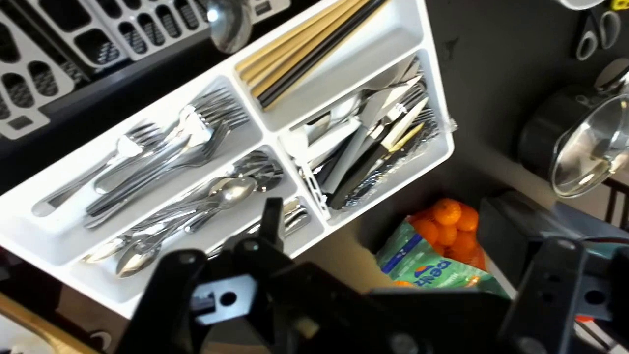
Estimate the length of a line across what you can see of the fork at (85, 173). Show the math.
Actual size ≈ 16.0 cm
Opposite edges: (31, 209), (159, 127)
Apparent size = √((159 - 31)² + (209 - 127)²) = 152 px
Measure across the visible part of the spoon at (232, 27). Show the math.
Actual size ≈ 2.9 cm
Opposite edges: (210, 27), (251, 27)
Apparent size = 251 - 210 = 41 px
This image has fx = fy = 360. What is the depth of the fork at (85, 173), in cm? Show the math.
Distance from the camera = focal length · actual size / apparent size = 360 · 16.0 / 152 = 37.9 cm
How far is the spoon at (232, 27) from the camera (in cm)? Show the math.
Distance from the camera = focal length · actual size / apparent size = 360 · 2.9 / 41 = 25.5 cm
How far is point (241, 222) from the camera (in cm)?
46.4
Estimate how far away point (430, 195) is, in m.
0.641
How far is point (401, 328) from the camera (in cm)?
7.2
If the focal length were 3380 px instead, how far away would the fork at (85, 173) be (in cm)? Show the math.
Distance from the camera = focal length · actual size / apparent size = 3380 · 16.0 / 152 = 355.8 cm
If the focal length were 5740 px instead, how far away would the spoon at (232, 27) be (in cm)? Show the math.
Distance from the camera = focal length · actual size / apparent size = 5740 · 2.9 / 41 = 406.0 cm
